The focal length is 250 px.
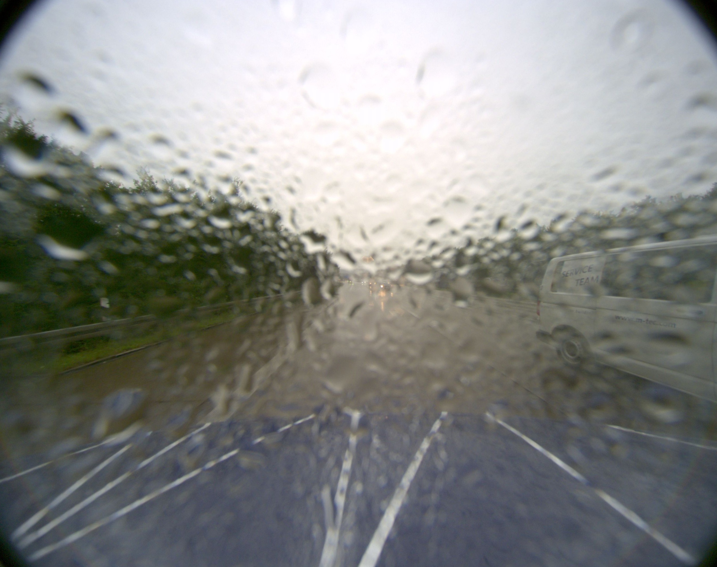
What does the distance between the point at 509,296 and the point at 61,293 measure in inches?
521

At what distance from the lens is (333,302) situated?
19792mm

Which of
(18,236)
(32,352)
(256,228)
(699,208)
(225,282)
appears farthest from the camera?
(699,208)

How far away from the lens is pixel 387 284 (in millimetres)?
39033

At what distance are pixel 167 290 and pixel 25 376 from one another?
9.09 meters

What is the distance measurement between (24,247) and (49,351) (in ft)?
22.6

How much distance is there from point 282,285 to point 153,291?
20.5 m

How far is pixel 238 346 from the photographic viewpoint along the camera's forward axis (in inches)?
268

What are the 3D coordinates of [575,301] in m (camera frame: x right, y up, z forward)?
(3.44, -0.25, 4.01)

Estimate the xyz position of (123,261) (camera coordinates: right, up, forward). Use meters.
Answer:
(-9.65, 1.01, 10.28)

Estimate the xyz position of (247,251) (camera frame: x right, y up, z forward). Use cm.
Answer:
(-960, 298, 2141)

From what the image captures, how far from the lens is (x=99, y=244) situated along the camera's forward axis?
925 centimetres

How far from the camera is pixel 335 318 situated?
1147 centimetres

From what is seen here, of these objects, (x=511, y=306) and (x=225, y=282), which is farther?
(x=225, y=282)

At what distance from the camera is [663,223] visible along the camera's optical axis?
3165 cm

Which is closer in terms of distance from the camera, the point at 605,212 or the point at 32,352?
the point at 32,352

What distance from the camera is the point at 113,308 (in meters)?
10.1

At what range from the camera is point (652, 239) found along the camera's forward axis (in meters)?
33.0

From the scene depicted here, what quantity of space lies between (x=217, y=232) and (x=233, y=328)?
927 cm

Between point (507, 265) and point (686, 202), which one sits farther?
point (507, 265)

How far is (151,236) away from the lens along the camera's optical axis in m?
11.4

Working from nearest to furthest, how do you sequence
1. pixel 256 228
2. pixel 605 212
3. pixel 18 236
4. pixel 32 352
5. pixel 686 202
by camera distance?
pixel 32 352 → pixel 18 236 → pixel 256 228 → pixel 686 202 → pixel 605 212

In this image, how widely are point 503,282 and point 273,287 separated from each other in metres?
25.0
